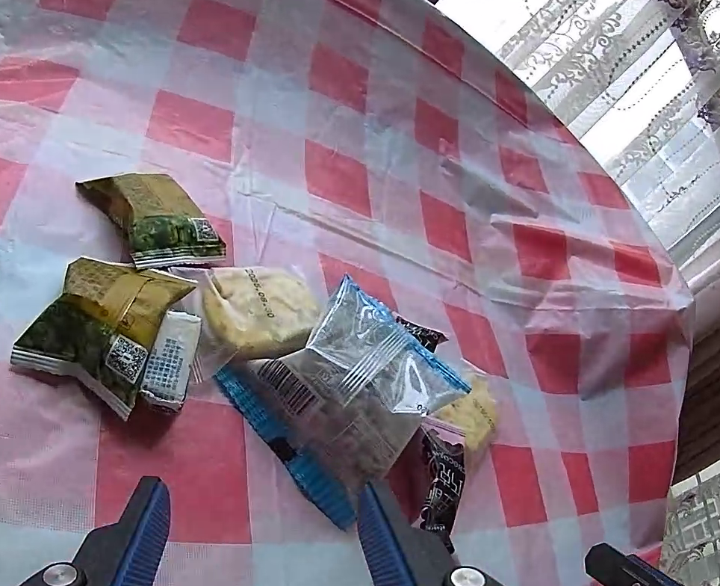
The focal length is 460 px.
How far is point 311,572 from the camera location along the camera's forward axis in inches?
5.83

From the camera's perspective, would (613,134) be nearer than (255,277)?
No

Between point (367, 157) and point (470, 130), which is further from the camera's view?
point (470, 130)

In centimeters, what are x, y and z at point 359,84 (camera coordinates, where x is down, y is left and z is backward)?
(-18.8, -0.8, -38.6)

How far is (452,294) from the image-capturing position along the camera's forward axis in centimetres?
35.3

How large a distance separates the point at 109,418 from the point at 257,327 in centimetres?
7.1

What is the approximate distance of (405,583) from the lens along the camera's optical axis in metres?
0.07

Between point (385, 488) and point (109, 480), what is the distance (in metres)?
0.09

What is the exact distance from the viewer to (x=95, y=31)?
0.25 meters

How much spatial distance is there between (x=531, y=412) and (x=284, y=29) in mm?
368

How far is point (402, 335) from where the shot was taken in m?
0.21

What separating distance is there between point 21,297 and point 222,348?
0.08m

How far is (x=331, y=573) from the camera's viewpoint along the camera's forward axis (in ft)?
0.50

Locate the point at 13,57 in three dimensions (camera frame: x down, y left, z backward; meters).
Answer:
(-0.169, 0.209, -0.210)

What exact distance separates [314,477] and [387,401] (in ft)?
0.14

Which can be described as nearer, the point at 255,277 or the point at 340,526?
the point at 340,526

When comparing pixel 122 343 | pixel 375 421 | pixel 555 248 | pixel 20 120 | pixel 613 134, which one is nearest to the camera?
pixel 122 343

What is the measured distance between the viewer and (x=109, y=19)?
26.0 cm

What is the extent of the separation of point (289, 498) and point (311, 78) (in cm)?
32.3

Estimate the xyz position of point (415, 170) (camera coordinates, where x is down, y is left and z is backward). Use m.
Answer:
(-0.110, -0.052, -0.401)

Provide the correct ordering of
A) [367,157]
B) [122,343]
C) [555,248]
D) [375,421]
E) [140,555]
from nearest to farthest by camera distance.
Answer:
[140,555]
[122,343]
[375,421]
[367,157]
[555,248]

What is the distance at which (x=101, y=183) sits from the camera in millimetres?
187

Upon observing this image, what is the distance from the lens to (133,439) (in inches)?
5.38
